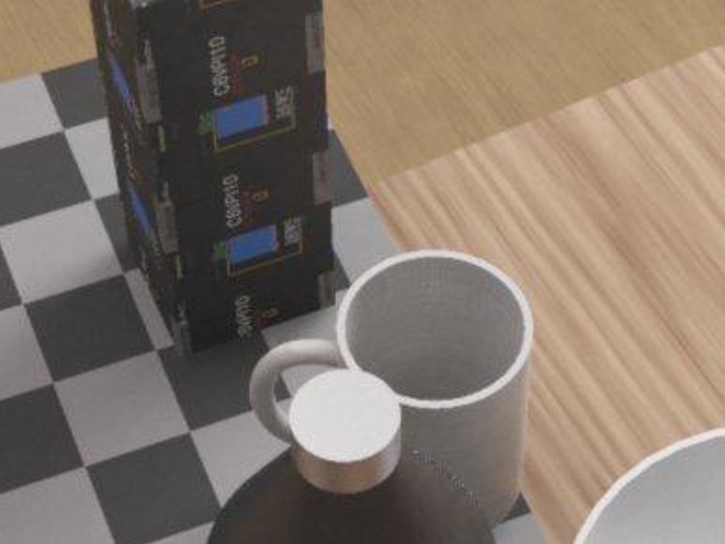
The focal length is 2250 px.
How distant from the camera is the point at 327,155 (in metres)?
0.941

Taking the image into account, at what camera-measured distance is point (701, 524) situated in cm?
91.7

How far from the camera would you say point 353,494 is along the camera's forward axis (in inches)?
24.17

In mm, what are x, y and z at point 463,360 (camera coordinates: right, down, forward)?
(43, 38, 960)

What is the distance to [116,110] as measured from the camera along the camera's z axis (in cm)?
94.9

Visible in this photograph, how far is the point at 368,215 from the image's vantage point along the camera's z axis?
1056 millimetres

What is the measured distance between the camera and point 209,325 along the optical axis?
0.996m

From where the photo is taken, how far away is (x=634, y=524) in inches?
35.43

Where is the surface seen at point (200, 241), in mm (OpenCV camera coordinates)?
(-68, -13, 950)

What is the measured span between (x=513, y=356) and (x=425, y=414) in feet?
0.237

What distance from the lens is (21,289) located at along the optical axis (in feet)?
3.386

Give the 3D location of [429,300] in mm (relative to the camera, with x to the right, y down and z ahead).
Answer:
(28, 12, 931)

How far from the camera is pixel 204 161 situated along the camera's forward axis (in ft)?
2.995
